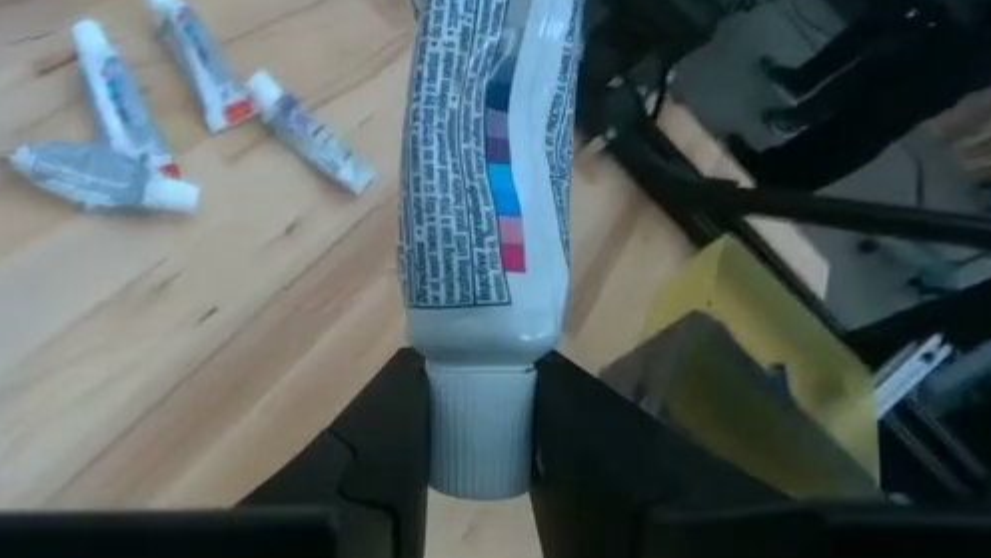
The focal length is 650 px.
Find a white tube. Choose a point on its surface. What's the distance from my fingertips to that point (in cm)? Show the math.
Where the fingertips would meet: pixel (477, 363), depth ≈ 11.0 cm
White tube: pixel (126, 125), depth ≈ 35.2 cm
Ahead = object depth - fingertip depth = 35.2 - 11.0 = 24.2 cm
Right of the fingertips ≈ -16.9 cm
Down from the fingertips ≈ -8.7 cm
Straight-line distance = √(ahead² + right² + down²) = √(24.2² + (-16.9)² + (-8.7)²) = 30.8 cm
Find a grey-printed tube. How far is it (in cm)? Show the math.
Location: (104, 181)
Edges: (103, 209), (104, 145)
Apparent size = √((104 - 103)² + (209 - 145)²) = 64 px
Actual size ≈ 3.3 cm
Distance = focal length · actual size / apparent size = 650 · 3.3 / 64 = 33.5 cm
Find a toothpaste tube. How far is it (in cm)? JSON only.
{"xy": [180, 31], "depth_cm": 38.7}
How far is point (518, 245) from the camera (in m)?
0.089
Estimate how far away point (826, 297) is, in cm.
67.2
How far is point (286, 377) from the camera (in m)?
0.345
